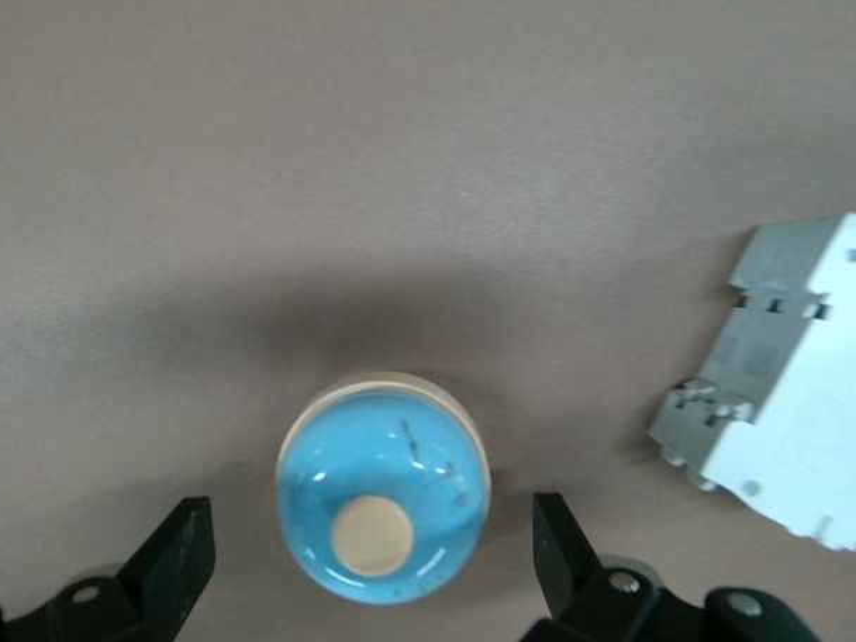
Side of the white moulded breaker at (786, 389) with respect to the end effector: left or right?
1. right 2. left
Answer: 1. right
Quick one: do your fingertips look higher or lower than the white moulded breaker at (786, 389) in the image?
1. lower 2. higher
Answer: 1. lower
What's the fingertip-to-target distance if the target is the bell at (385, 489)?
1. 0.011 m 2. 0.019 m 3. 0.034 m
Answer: 3. 0.034 m
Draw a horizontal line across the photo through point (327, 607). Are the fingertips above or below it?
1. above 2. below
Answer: 1. above
